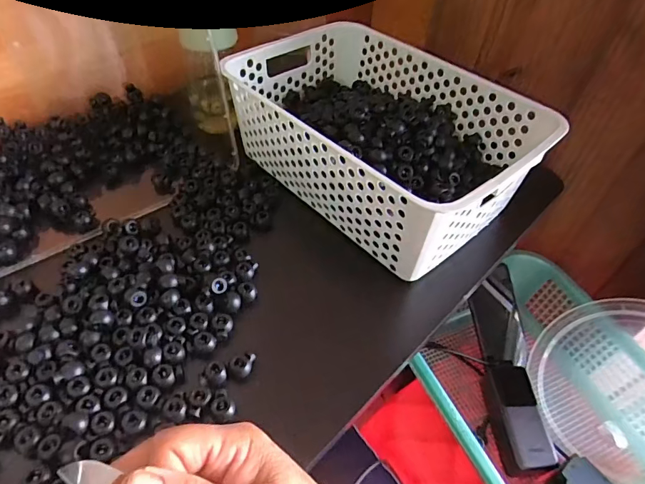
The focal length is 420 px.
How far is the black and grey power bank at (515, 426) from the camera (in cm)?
56.9
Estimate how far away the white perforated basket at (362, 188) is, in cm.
45.9
